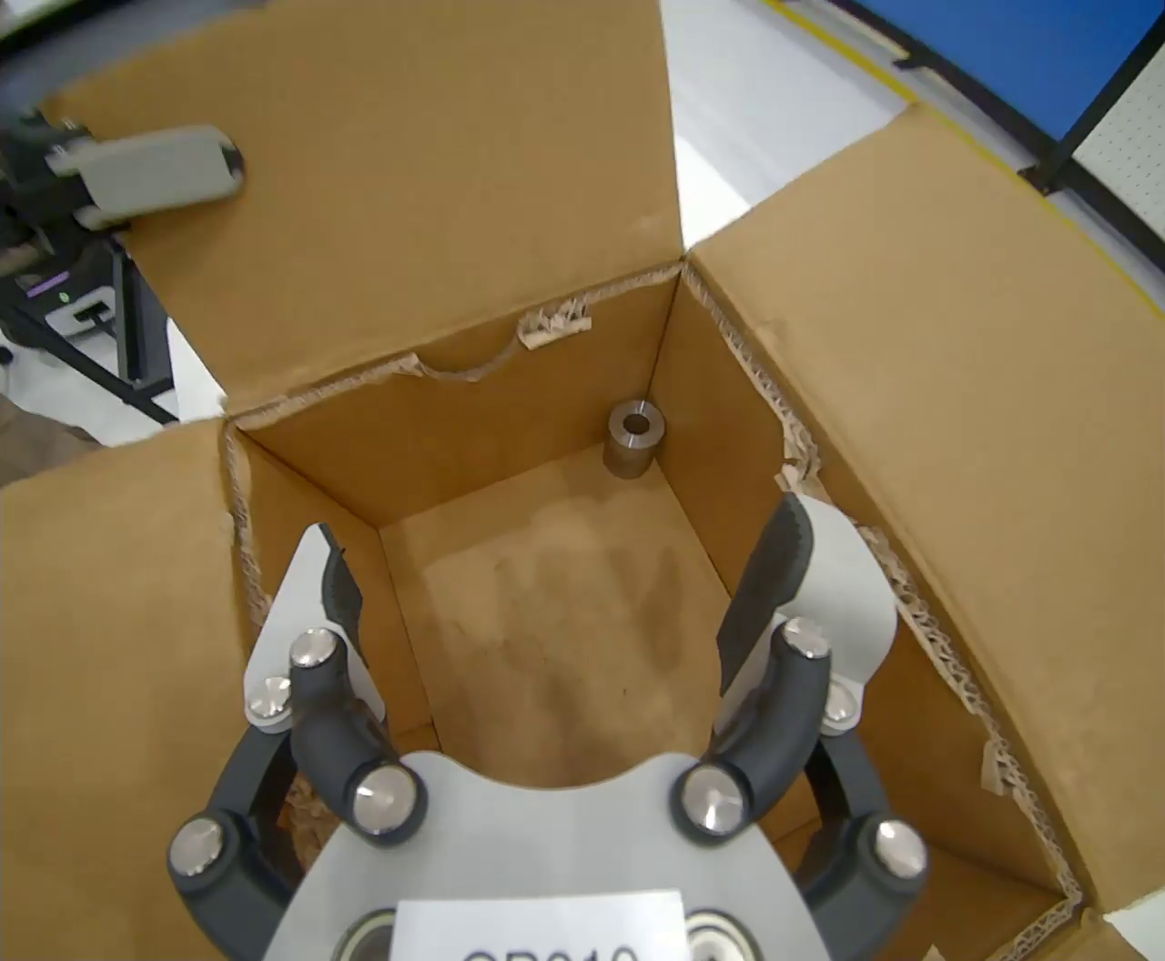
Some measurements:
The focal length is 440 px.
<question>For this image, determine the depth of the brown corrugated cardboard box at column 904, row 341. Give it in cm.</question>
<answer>Approximately 17.7cm.</answer>
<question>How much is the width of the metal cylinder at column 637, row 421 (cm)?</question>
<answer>Approximately 3.6cm.</answer>
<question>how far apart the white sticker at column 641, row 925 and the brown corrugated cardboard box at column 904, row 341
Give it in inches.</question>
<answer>Approximately 8.5in.</answer>
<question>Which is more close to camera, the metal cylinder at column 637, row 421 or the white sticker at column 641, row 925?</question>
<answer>The white sticker.</answer>
